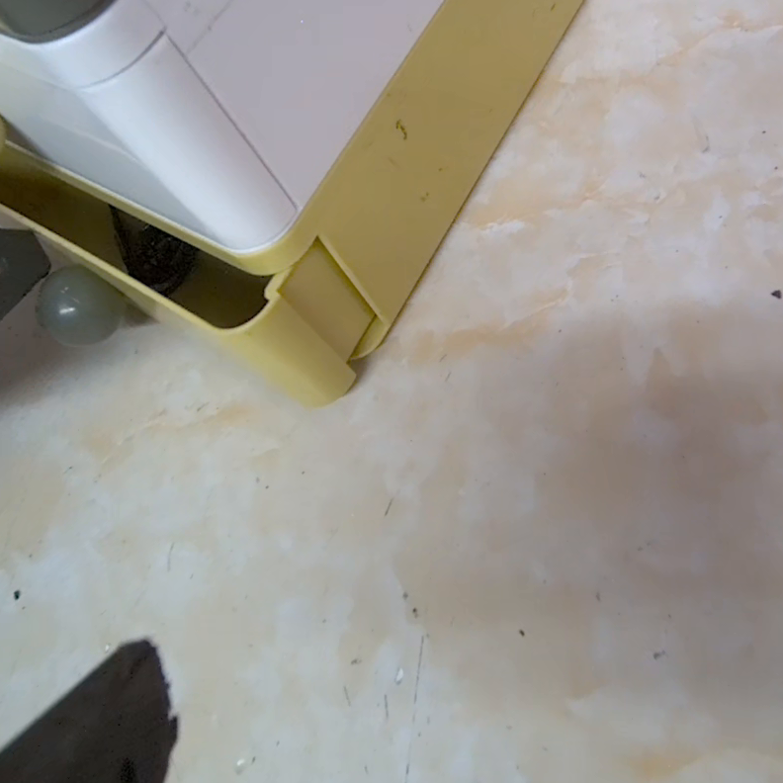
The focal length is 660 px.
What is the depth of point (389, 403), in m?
0.241
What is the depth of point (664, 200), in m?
0.250
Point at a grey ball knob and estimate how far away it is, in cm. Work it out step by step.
Position in the image: (77, 307)
Opposite edges: (53, 337), (101, 279)
Size in the image = √((101 - 53)² + (337 - 279)²) = 75 px
Real size ≈ 2.7 cm
Depth = focal length × real size / size in the image = 660 × 2.7 / 75 = 23.8 cm
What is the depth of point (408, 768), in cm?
19.1
